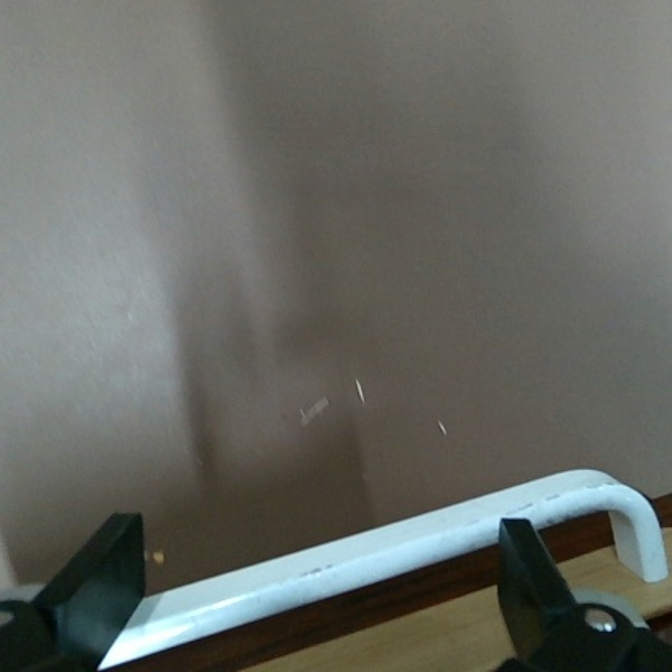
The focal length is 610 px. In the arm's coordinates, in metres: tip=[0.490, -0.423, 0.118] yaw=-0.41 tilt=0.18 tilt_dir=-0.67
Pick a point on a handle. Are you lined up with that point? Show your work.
Handle: at (419, 548)
Going straight down, the gripper lands at: (323, 533)
Error right in the image ≈ 0.025 m
Error up in the image ≈ -0.001 m
Image right, in the arm's axes = (cos(yaw), sin(yaw)) = (cos(-0.41), sin(-0.41)) = (0.917, -0.399)
Image up, in the arm's axes = (-sin(yaw), cos(yaw)) = (0.399, 0.917)
Move = error right * image right + error up * image up = 0.025 * (0.917, -0.399) + (-0.001) * (0.399, 0.917) = (0.023, -0.011) m
New position = tip + move = (0.490, -0.423) + (0.023, -0.011) = (0.513, -0.434) m
Length of the move = sqrt(0.023^2 + (-0.011)^2) = 0.025 m
Lined up (within 0.02 m)? 0.025 >= 0.02, so no
